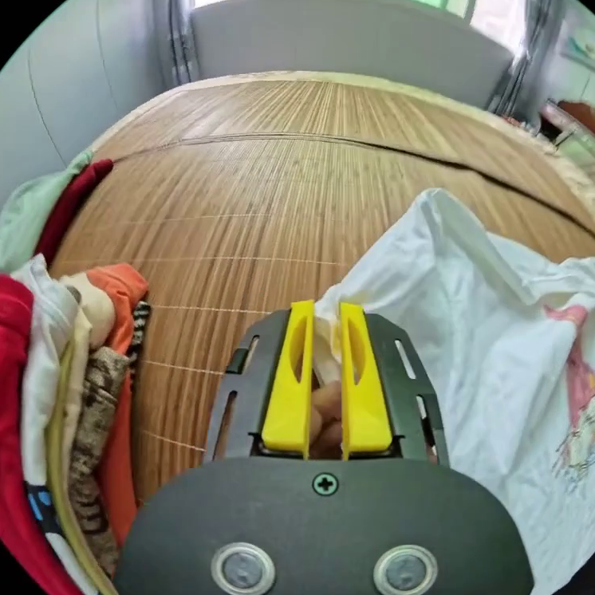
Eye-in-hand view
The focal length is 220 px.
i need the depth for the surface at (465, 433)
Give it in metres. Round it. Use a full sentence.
The surface at (465, 433) lies at roughly 0.15 metres from the camera.

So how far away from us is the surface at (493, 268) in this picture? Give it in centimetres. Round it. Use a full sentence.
In camera coordinates, the surface at (493, 268) has a depth of 22 centimetres.

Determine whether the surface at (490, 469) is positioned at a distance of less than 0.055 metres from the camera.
No.

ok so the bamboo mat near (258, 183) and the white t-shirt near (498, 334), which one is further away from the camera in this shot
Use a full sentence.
Comparing the bamboo mat near (258, 183) with the white t-shirt near (498, 334), the object at greater depth is the bamboo mat.

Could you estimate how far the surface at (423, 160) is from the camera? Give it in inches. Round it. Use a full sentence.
The z-distance from the camera to the surface at (423, 160) is 15 inches.

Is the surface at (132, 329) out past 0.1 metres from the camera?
Yes.

